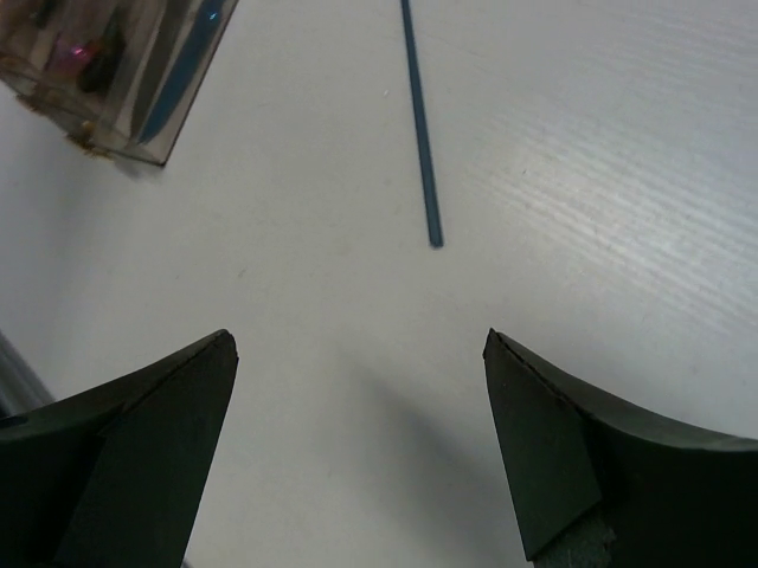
Query: Would moving the gripper 10 inches in its pointing direction leave it still before the thin blue stick?
Result: nope
Query: sideways move needed to align with the thin blue stick? I need it in inches. Tell me briefly.
Result: Approximately 1.2 inches right.
Query: What lateral correction lines the TCP up with the blue knife at pixel (206, 24)? I need it in inches. Tell me briefly.
Result: 4.9 inches left or so.
Query: How far to go forward till I'm level with the blue knife at pixel (206, 24)? I need it in inches. Tell me briefly.
Result: Approx. 11.3 inches.
